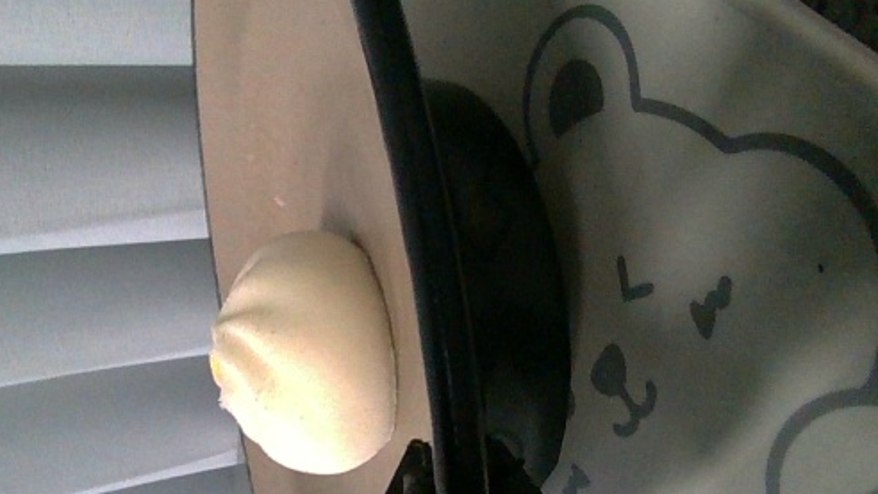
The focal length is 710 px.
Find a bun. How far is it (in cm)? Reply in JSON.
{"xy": [309, 348], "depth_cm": 15.4}
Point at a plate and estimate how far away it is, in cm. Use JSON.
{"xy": [268, 95], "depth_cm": 20.1}
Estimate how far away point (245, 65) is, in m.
0.204
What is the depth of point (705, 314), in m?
0.111
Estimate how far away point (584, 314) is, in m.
0.141
